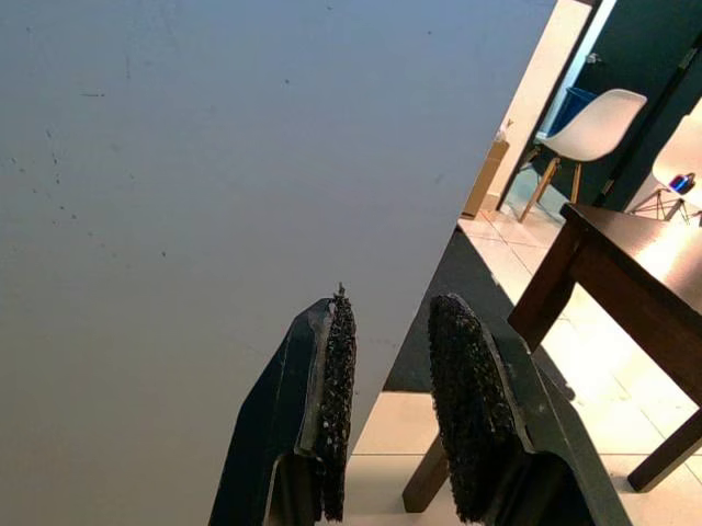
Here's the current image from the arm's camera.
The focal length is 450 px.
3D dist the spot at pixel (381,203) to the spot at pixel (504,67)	112 millimetres.
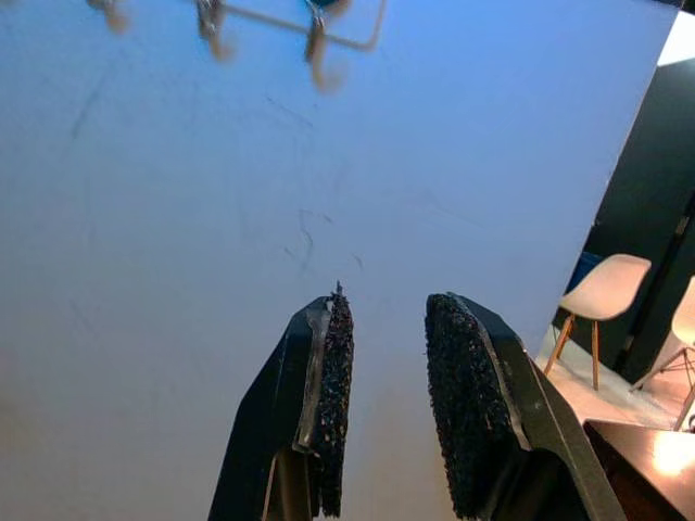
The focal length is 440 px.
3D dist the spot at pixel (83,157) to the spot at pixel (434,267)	197 millimetres.
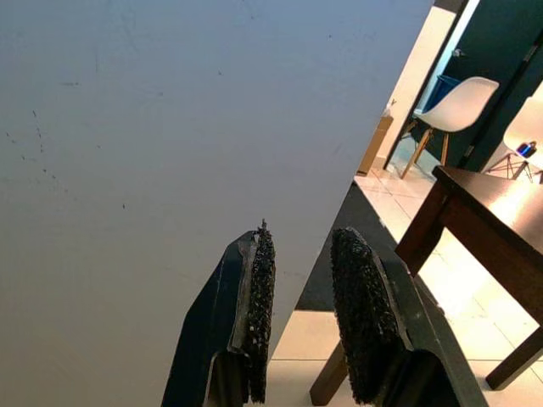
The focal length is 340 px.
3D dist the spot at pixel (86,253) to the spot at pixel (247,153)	181 millimetres.
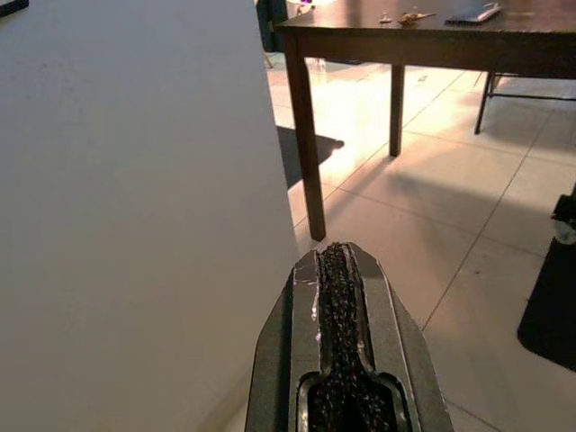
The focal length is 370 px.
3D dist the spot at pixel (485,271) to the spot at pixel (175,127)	912 millimetres.
